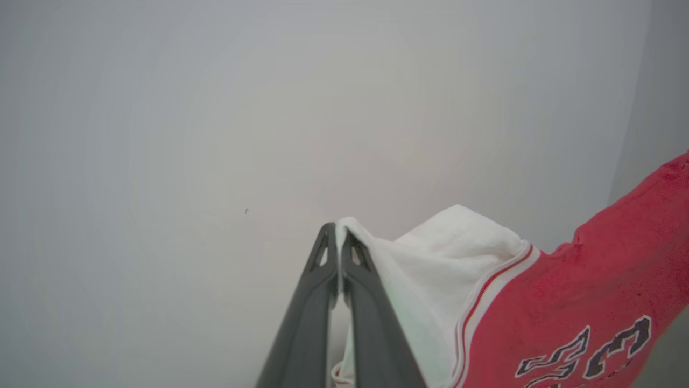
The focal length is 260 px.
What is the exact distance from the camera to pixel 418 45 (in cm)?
36.3

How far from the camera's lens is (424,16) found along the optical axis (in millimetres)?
336

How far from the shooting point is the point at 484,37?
13.77 inches

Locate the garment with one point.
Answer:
[441, 253]
